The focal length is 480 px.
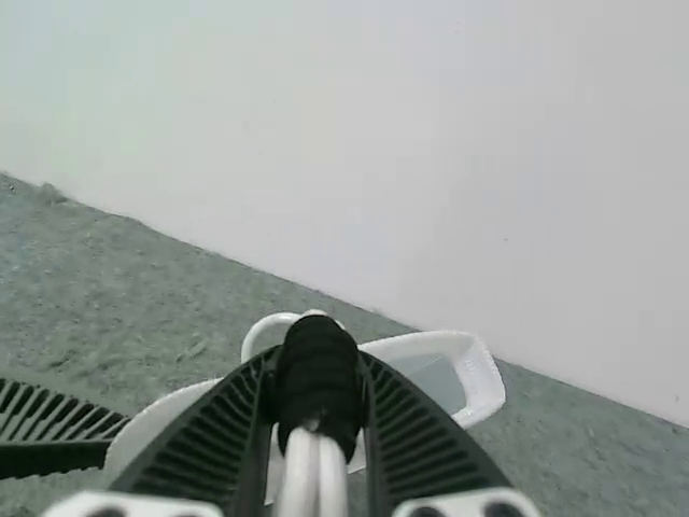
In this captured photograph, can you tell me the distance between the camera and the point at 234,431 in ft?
0.319

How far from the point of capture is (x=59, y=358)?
0.367m

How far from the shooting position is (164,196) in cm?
53.4

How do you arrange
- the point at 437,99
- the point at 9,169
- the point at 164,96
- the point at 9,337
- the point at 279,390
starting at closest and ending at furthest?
1. the point at 279,390
2. the point at 9,337
3. the point at 437,99
4. the point at 164,96
5. the point at 9,169

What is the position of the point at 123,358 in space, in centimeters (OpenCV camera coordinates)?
(-18.1, 7.7, 38.0)

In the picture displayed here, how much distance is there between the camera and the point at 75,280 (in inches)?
17.73

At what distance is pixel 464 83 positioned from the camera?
0.425m

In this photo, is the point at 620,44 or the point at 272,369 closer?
the point at 272,369

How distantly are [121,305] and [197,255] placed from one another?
11.3 centimetres

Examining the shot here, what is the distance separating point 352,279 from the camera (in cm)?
52.5

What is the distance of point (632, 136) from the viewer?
412 millimetres

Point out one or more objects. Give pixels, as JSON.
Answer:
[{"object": "strap", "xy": [312, 474]}]

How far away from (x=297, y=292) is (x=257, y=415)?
41.5 centimetres

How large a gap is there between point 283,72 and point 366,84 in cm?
8.0

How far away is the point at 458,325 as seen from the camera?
519 millimetres

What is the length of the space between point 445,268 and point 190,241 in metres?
0.286

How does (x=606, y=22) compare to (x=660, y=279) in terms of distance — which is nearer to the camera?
(x=606, y=22)

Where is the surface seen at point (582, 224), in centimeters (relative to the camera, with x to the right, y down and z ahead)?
(21.0, -3.2, 45.0)
